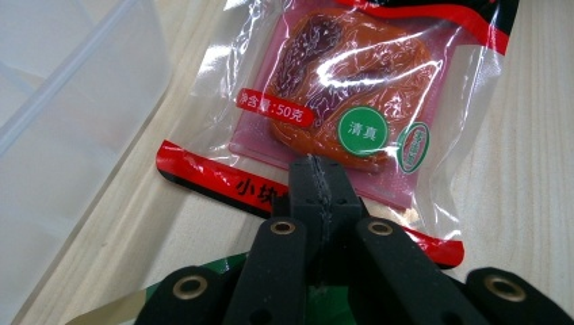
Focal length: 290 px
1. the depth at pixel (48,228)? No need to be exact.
9 centimeters
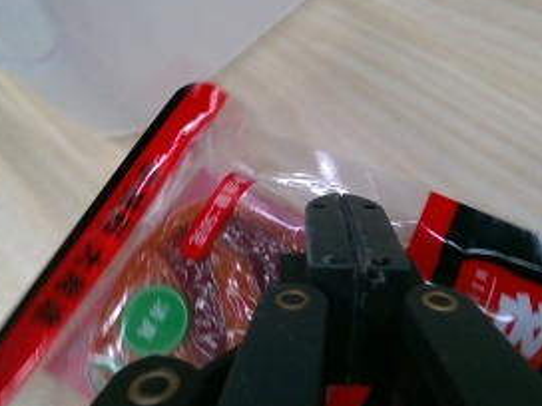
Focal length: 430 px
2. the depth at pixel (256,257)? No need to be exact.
11 centimeters
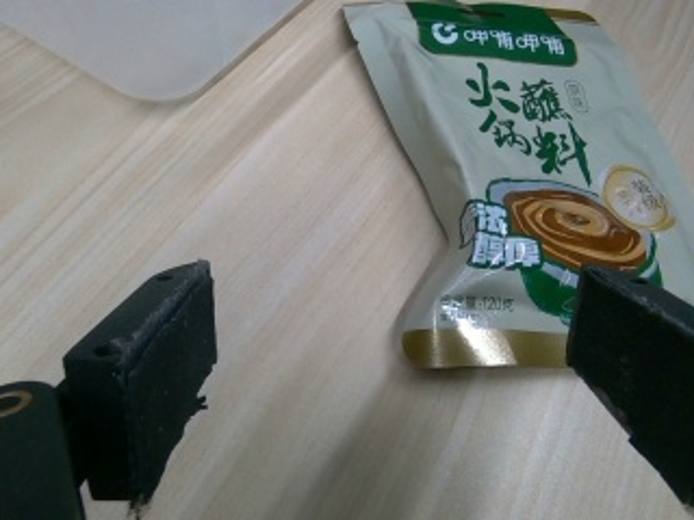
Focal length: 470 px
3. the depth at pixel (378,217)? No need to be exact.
16 centimeters
